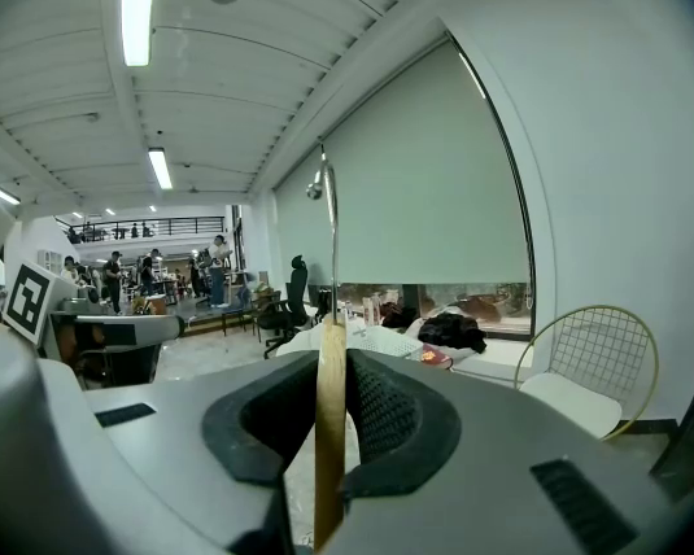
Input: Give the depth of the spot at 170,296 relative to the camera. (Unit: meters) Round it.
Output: That's 4.49 m.
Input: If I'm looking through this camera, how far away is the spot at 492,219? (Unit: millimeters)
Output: About 993 mm.
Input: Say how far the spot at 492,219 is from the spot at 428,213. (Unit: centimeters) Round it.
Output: Close to 44 cm.
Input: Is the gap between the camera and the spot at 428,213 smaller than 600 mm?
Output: No.
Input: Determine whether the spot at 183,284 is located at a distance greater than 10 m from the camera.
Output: No.
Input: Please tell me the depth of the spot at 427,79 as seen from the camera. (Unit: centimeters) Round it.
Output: I'd estimate 99 cm.
